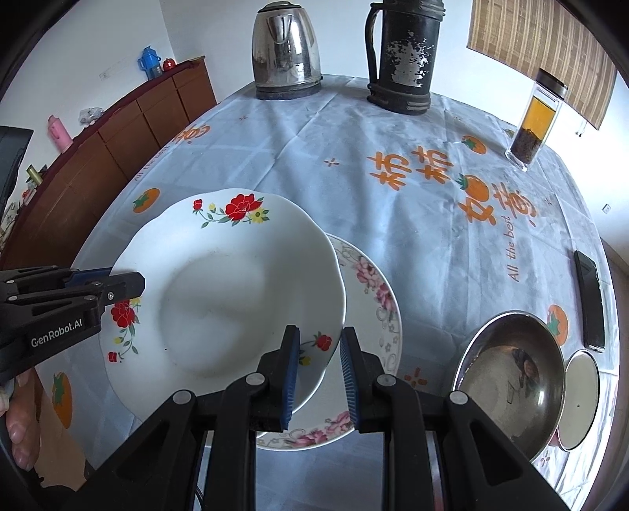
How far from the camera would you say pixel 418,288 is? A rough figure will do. About 21 centimeters.
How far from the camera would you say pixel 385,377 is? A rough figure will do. About 8 centimeters.
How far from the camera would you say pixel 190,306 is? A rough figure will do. About 16 centimeters.
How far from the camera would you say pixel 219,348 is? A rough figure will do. About 14 centimeters.
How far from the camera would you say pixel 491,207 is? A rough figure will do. About 26 centimeters.
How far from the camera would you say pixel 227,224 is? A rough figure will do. About 17 centimeters.
